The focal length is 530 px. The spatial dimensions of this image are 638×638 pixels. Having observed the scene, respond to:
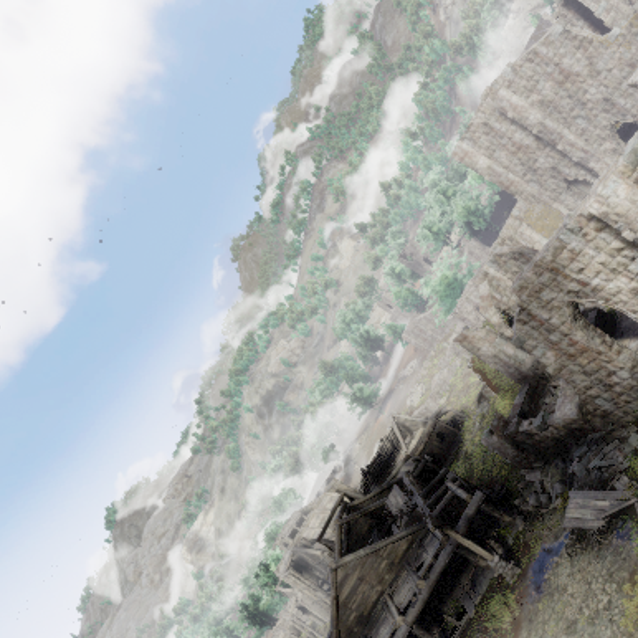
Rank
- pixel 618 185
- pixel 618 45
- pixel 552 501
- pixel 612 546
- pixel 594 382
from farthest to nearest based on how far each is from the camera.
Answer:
pixel 618 45 > pixel 552 501 > pixel 594 382 > pixel 612 546 > pixel 618 185

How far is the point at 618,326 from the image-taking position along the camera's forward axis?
2265 cm

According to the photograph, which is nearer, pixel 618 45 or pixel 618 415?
pixel 618 415

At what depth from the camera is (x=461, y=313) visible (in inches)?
2209

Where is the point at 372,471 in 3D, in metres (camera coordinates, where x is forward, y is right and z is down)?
(55.14, 6.15, 16.01)

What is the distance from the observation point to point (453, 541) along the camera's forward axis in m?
25.2

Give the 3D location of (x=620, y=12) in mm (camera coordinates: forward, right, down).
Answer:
(33811, 21096, -21323)

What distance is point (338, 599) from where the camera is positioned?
2749 centimetres

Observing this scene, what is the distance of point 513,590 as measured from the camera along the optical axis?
72.5ft

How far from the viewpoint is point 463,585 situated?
2485cm

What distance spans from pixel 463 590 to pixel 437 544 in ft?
9.48

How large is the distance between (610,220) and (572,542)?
12.3m

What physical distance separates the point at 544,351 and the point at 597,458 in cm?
515

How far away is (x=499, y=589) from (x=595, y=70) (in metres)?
29.4

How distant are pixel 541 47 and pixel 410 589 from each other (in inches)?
1245

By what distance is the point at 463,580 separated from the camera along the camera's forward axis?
2672 cm

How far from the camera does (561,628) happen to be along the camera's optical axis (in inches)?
689

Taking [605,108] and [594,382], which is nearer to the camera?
[594,382]

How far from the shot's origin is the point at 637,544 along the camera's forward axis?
1611cm

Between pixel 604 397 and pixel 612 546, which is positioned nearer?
pixel 612 546

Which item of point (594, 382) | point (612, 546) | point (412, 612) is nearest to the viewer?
point (612, 546)

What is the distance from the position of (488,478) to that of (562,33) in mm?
27350

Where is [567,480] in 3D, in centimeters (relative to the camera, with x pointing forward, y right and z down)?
(2182, 1108, 711)
